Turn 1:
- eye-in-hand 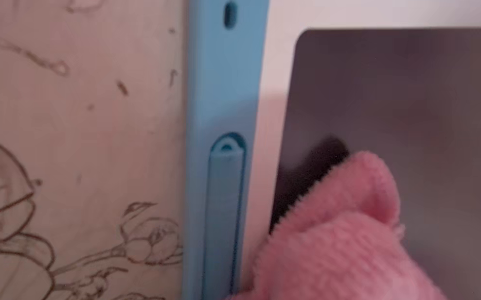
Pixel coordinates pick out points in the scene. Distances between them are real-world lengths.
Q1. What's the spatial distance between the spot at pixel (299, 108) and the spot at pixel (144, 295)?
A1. Roughly 0.056m.

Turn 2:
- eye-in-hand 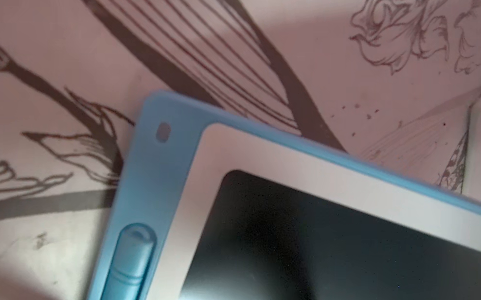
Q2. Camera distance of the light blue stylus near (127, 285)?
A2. Roughly 0.080m.

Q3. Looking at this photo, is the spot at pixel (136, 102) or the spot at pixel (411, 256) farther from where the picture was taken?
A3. The spot at pixel (411, 256).

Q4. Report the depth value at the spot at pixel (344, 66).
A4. Roughly 0.115m.

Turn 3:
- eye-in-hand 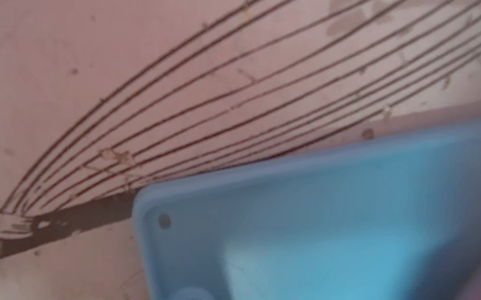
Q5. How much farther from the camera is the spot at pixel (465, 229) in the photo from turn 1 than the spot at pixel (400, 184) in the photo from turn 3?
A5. 0.063m.

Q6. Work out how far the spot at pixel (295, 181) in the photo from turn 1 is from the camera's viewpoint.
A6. Roughly 0.086m.

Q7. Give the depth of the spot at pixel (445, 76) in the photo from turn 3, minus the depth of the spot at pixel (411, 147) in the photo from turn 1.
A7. -0.026m.

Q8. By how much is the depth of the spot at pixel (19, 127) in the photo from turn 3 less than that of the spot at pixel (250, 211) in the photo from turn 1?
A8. 0.022m.

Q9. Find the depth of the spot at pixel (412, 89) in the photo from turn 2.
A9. Roughly 0.153m.

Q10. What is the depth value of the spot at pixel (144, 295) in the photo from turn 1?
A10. Roughly 0.077m.

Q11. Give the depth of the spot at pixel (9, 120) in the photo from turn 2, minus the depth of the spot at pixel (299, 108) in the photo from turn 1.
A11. -0.021m.

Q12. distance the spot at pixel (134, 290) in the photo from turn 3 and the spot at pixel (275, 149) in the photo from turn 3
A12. Roughly 0.048m.

